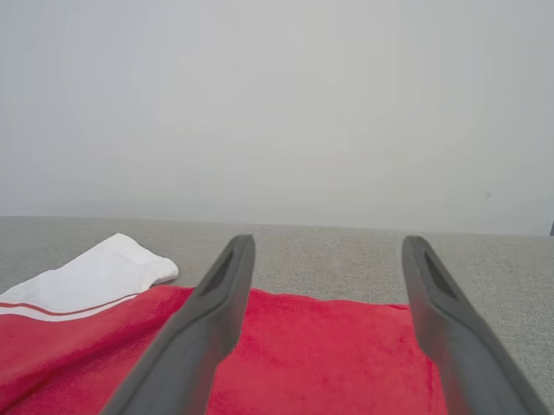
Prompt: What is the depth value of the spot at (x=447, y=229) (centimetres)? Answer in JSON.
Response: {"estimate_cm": 58.3}

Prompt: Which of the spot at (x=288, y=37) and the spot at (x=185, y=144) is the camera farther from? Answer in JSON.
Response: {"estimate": "spot at (x=185, y=144)"}

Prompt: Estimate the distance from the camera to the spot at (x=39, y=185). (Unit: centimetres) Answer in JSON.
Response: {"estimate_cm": 77.4}

